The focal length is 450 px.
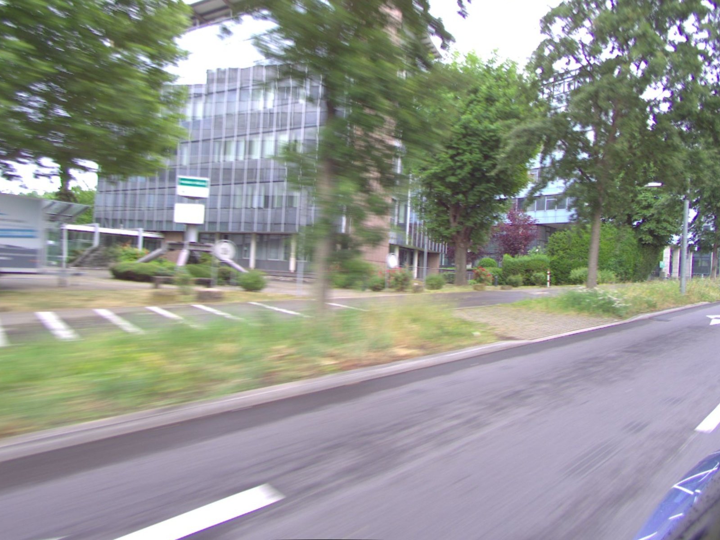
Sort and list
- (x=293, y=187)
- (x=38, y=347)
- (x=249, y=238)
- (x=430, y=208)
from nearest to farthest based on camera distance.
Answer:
(x=38, y=347)
(x=293, y=187)
(x=430, y=208)
(x=249, y=238)

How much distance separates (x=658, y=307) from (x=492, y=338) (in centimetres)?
1058

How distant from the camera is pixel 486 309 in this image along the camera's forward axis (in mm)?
13323

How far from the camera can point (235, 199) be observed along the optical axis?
112 ft

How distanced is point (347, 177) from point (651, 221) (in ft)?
131

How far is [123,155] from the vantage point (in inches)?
433

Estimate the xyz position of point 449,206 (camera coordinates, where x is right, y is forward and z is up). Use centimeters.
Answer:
(496, 2524, 338)

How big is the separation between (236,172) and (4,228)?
2358cm

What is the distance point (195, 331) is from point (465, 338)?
4942mm

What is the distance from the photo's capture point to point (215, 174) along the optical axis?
114ft

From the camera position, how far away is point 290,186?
815 centimetres

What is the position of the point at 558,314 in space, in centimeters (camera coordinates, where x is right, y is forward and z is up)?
(580, 1357, -124)

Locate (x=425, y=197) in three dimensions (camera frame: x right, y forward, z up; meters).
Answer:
(3.61, 25.37, 3.92)

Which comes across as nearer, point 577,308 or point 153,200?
point 577,308

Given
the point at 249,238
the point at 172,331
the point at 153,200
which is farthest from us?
the point at 153,200

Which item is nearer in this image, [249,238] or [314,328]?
[314,328]

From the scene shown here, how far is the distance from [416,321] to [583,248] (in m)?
33.1

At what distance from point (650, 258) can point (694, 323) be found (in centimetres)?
3095

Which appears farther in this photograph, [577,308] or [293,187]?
[577,308]

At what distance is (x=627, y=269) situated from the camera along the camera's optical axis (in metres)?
37.5

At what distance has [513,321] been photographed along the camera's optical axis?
11.4m

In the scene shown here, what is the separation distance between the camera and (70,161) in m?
12.3

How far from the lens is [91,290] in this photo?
11627 millimetres
